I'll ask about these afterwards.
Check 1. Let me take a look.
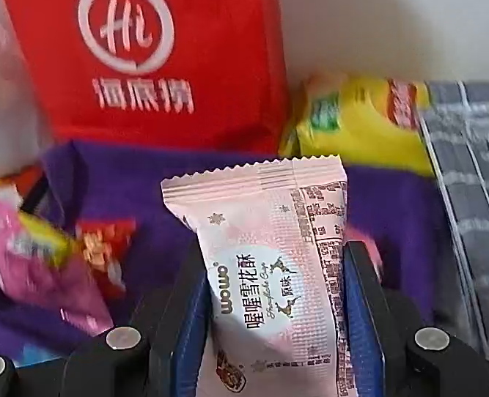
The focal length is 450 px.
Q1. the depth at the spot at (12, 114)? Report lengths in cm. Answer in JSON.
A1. {"estimate_cm": 41.3}

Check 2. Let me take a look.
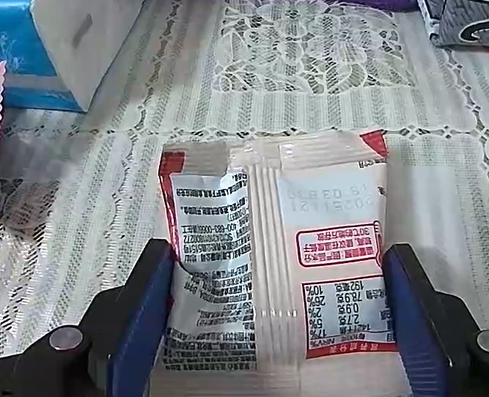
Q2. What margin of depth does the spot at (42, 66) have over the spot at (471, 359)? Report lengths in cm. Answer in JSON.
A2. {"estimate_cm": 6.7}

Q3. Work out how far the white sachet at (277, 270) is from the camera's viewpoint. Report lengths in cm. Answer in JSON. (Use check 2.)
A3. {"estimate_cm": 10.9}

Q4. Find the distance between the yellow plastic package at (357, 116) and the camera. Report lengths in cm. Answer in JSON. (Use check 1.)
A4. {"estimate_cm": 38.8}

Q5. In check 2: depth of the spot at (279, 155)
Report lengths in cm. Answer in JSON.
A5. {"estimate_cm": 12.6}

